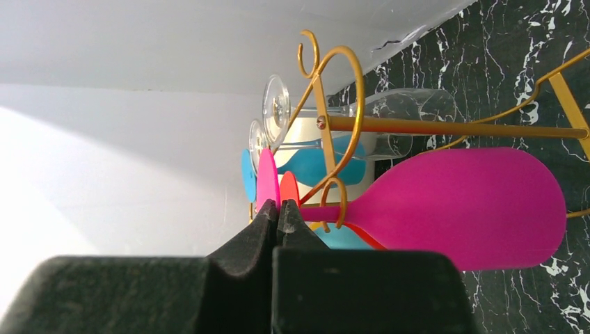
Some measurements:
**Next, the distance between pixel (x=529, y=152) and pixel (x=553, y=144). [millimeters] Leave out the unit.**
29

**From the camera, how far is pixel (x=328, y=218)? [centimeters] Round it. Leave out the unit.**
17

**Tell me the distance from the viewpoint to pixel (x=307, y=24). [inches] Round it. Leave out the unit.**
21

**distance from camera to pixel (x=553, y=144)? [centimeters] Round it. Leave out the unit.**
36

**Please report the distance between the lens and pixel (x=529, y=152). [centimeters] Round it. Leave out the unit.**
39

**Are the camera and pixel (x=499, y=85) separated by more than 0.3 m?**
yes

